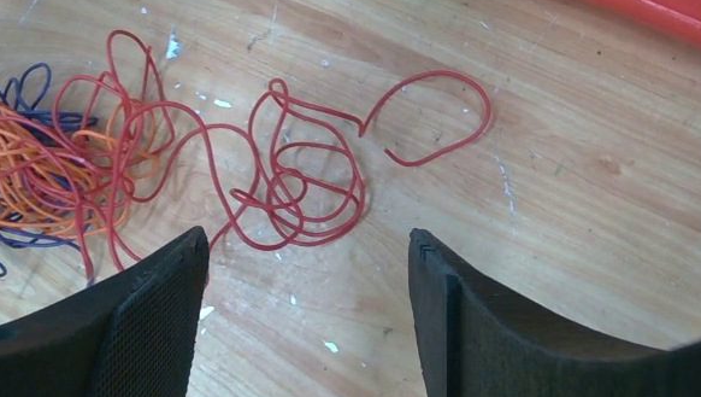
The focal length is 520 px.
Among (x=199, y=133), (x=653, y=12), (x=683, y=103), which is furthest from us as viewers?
(x=199, y=133)

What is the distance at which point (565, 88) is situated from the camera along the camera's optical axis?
0.225m

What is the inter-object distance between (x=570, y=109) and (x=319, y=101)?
0.111m

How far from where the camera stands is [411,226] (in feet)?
0.756

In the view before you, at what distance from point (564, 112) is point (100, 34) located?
235mm

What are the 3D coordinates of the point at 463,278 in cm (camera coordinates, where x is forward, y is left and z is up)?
(10.6, -2.3, -1.6)

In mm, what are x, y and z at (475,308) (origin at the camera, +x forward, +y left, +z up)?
(90, -21, -18)

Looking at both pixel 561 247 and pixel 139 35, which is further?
pixel 139 35

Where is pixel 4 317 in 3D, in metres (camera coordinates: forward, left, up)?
(0.260, 0.178, -0.061)

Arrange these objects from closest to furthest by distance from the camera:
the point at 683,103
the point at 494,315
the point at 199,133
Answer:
the point at 494,315 → the point at 683,103 → the point at 199,133

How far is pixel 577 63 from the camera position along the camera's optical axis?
0.739 feet

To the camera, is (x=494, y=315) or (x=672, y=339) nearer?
(x=494, y=315)

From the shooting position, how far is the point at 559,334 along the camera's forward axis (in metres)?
0.078

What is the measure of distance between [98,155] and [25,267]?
79 millimetres

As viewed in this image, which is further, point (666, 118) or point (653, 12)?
point (666, 118)

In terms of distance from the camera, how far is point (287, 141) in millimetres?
243

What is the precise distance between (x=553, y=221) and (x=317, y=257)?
0.337 ft

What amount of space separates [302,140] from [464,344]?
16.7 cm

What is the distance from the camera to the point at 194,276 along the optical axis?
129 mm

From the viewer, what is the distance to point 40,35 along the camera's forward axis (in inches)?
10.75

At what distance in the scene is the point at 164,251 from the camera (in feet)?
0.401

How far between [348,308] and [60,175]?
0.140 meters

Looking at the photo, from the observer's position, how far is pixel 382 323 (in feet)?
0.750
